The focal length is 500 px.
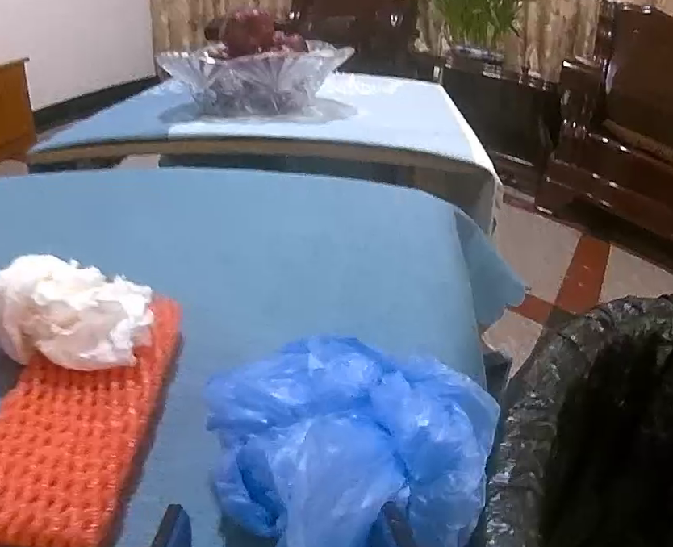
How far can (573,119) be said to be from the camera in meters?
1.677

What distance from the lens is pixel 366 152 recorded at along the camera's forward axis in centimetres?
53.2

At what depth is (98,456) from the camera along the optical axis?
0.479 feet

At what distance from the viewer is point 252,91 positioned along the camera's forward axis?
60.1 cm

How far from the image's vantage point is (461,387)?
0.452ft

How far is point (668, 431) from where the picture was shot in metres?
0.233

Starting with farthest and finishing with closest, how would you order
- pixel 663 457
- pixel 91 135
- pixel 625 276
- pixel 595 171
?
pixel 595 171 > pixel 625 276 > pixel 91 135 > pixel 663 457

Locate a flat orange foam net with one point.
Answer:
(71, 452)

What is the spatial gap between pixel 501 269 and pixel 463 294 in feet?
0.569

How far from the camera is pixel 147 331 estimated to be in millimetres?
189

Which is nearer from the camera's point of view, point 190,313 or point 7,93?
point 190,313

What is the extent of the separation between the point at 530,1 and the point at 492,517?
267.9 centimetres

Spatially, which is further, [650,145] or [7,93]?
[7,93]

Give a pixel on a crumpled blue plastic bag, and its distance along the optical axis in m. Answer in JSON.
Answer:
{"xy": [345, 436], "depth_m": 0.122}

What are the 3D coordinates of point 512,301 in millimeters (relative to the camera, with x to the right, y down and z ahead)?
(167, 20, 450)

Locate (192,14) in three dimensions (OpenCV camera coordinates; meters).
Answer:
(-0.981, -2.008, 3.260)

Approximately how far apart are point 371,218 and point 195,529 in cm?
26.2

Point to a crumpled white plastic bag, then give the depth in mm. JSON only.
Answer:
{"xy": [63, 309], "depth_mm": 175}

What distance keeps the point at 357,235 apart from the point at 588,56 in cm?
236.6

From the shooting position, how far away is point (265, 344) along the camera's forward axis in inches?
9.04
